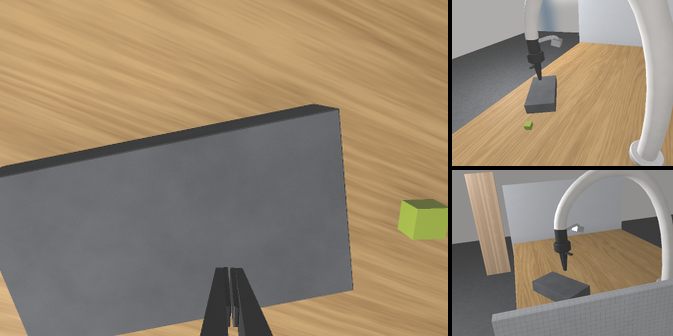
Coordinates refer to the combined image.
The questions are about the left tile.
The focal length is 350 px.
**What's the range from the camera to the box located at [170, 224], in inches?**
9.1 inches

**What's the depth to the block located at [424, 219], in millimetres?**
278 millimetres

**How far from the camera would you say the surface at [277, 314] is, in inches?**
12.3 inches

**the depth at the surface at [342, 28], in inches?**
10.3 inches

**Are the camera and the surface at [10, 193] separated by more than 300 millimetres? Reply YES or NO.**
NO

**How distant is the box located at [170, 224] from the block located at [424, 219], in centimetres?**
19.6 centimetres

